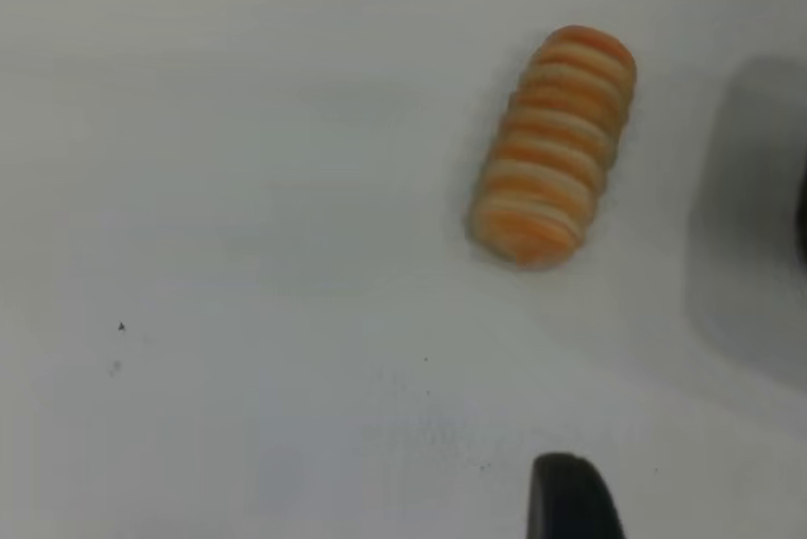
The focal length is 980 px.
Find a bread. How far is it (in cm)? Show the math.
Pixel: (552, 168)
Edges: (499, 125), (611, 168)
Size in pixels = √((611 − 499)² + (168 − 125)²) = 120 px
True size ≈ 6.4 cm
Depth = focal length × true size / size in pixels = 980 × 6.4 / 120 = 52.3 cm
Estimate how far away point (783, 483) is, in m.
0.496
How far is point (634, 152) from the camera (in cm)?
56.2
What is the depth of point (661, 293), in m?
0.530
